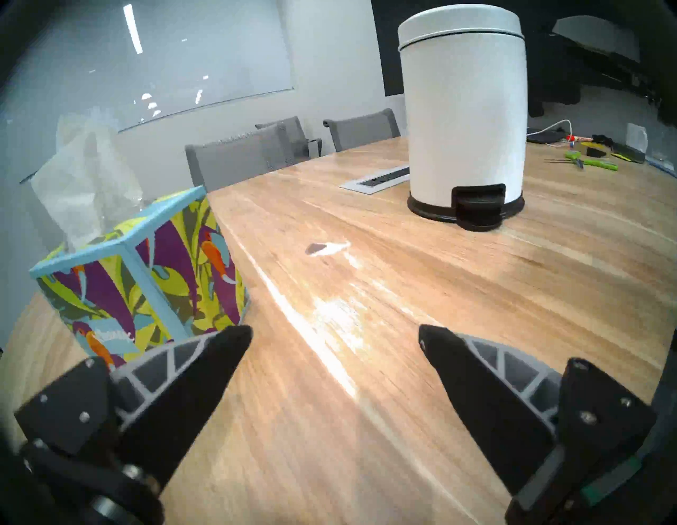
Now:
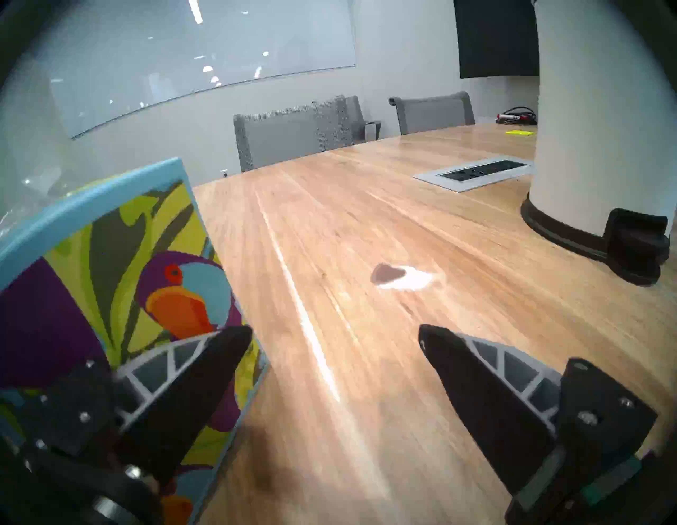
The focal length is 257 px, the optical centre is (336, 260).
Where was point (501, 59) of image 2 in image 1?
hidden
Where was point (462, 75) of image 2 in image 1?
[387, 93]
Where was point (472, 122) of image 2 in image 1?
[398, 134]
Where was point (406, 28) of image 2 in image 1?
[335, 52]
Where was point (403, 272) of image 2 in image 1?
[325, 246]
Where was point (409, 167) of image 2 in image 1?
[338, 179]
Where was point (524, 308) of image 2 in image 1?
[392, 252]
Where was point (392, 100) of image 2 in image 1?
[325, 122]
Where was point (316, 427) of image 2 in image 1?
[275, 318]
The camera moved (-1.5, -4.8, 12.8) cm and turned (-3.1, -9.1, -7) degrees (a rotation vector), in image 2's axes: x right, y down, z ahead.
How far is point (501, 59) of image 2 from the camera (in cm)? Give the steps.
Same point in image 1: hidden, so can't triangulate
Depth by eye ≈ 93.5 cm
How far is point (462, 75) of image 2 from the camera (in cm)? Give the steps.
Same point in image 1: (387, 93)
Lens distortion: too large to triangulate
Depth by eye ≈ 116.3 cm
